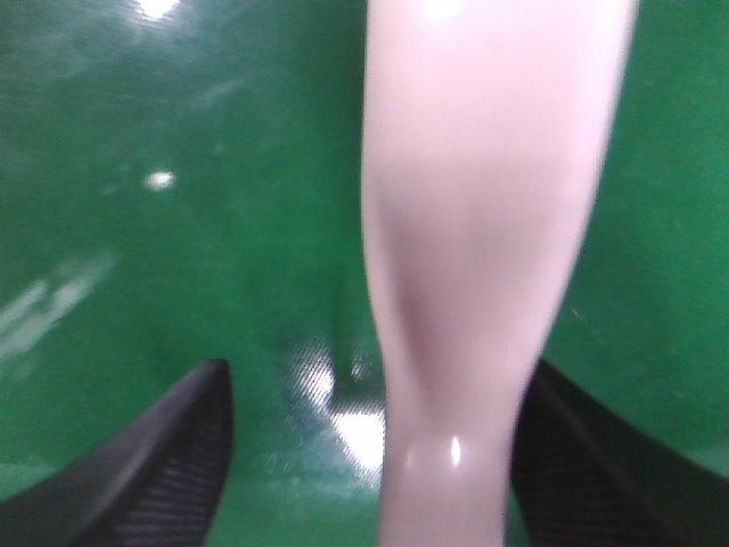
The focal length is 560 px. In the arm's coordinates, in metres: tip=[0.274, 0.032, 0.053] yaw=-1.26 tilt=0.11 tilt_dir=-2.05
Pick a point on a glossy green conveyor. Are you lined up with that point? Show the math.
Glossy green conveyor: at (180, 141)
Going straight down, the gripper lands at: (365, 393)
Offset right in the picture ≈ -0.045 m
Offset up in the picture ≈ 0.041 m
Picture right, in the arm's axes = (cos(yaw), sin(yaw)) = (cos(-1.26), sin(-1.26)) = (0.306, -0.952)
Picture up, in the arm's axes = (-sin(yaw), cos(yaw)) = (0.952, 0.306)
Move = offset right × picture right + offset up × picture up = -0.045 × (0.306, -0.952) + 0.041 × (0.952, 0.306) = (0.025, 0.055) m
Goal = tip + move = (0.274, 0.032) + (0.025, 0.055) = (0.299, 0.087) m
Distance to move = √(0.025² + 0.055²) = 0.060 m
Lined up (within 0.02 m)? 0.060 ≥ 0.02, so no
